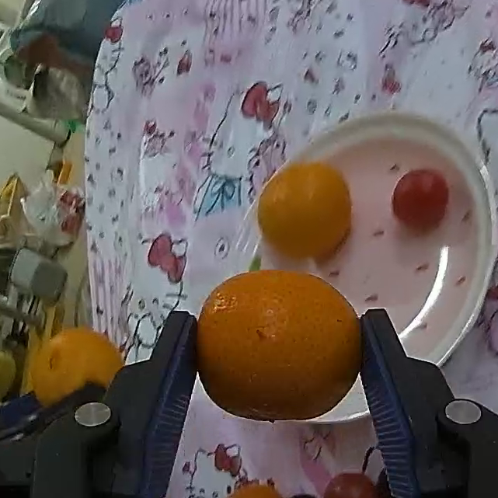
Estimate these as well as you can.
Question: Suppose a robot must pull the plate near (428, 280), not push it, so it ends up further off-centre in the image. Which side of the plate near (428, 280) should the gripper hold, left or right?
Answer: right

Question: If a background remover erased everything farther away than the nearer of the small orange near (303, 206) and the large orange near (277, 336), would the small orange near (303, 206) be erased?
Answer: yes

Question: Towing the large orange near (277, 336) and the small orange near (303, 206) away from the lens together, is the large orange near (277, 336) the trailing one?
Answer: yes

